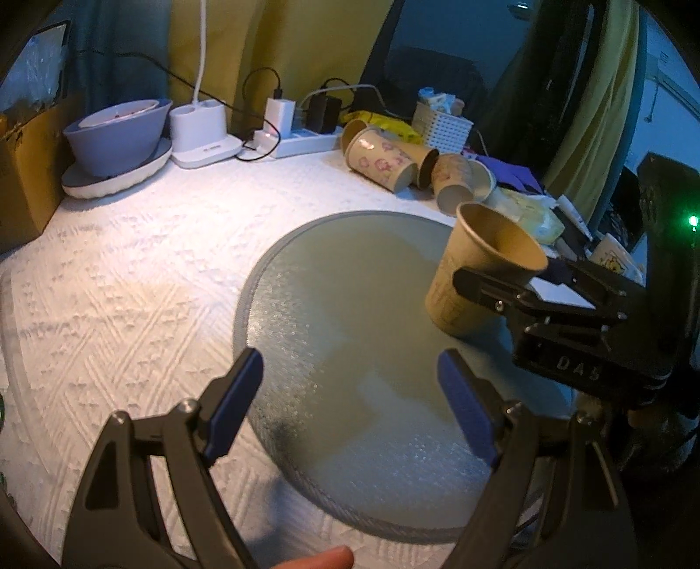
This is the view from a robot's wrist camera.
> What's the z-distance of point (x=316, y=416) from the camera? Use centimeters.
13.3 centimeters.
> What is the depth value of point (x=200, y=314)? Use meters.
0.158 meters.
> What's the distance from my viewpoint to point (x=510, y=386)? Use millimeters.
169 millimeters.
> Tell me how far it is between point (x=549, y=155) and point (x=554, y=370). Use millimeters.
1184 millimeters.
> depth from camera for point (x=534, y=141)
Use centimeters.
80.7 centimeters.
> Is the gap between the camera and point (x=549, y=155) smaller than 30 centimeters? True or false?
False.
